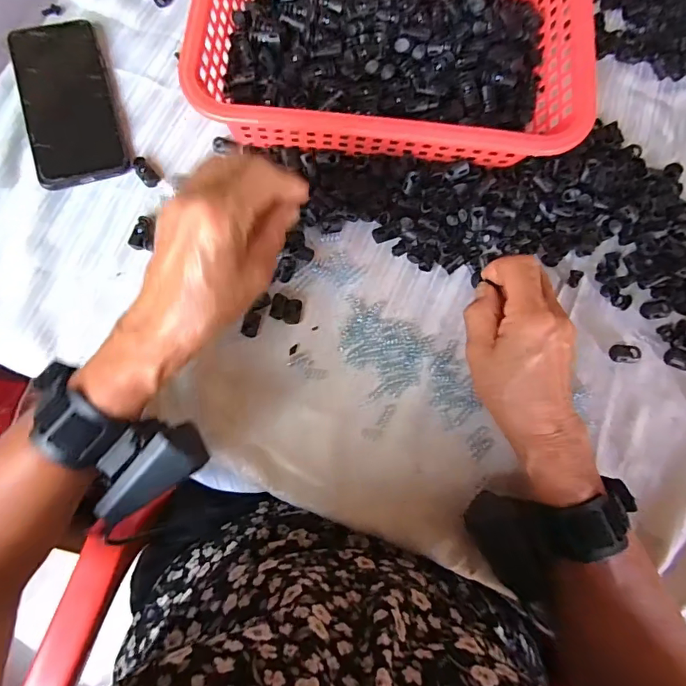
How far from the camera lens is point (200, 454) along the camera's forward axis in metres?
0.27

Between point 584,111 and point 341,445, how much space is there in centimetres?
30.0

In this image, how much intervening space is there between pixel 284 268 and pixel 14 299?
22.1cm

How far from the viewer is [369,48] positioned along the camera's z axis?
1.180 ft

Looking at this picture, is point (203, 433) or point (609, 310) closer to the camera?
point (203, 433)

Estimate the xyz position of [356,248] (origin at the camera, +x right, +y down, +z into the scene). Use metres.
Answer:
(0.010, -0.080, 0.384)

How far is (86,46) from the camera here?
1.284 feet

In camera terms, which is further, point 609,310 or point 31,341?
point 609,310

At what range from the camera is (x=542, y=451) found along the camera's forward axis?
303mm

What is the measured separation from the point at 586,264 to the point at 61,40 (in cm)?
50.0

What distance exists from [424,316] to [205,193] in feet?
0.70

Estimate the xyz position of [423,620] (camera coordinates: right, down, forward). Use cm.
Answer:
(4.6, 16.3, 28.2)

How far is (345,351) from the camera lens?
14.49 inches

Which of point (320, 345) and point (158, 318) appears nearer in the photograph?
point (158, 318)

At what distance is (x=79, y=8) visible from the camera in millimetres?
400

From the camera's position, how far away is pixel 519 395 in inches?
12.01

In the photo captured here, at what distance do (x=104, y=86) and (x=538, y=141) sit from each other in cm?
36.9

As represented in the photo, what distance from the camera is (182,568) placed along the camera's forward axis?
0.38 metres

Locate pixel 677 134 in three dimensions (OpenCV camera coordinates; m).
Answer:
(0.294, -0.185, 0.421)

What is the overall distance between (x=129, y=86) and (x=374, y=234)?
25.9cm

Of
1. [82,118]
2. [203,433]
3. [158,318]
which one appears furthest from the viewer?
[82,118]

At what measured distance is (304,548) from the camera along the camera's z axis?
0.34 meters

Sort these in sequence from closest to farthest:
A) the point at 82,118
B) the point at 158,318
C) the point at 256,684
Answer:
the point at 256,684
the point at 158,318
the point at 82,118
